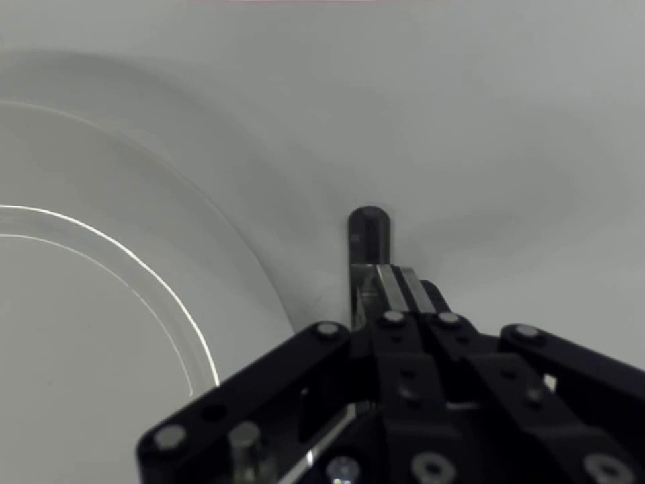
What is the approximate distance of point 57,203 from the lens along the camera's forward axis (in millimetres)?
175

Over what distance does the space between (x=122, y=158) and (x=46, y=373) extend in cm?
8.9

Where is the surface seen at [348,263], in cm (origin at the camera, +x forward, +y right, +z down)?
(17.4, 1.0, 0.8)

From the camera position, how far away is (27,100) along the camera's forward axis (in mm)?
180

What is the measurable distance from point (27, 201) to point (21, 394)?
7.6cm

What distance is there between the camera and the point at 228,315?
17.0 centimetres

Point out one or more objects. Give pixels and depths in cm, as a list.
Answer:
- fork handle (369, 235): 17.0 cm

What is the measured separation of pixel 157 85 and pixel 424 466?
6.50 inches

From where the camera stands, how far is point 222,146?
0.176 metres

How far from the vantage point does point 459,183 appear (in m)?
0.171

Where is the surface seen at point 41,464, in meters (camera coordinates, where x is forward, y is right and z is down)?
(0.176, -0.110, 0.087)

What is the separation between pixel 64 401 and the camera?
0.175m

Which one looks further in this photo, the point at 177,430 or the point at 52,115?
the point at 52,115

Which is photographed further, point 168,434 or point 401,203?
point 401,203

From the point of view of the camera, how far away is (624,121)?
0.168m

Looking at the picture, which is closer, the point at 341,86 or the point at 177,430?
the point at 177,430

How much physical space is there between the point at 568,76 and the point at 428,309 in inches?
4.09

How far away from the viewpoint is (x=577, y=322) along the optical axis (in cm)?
16.9
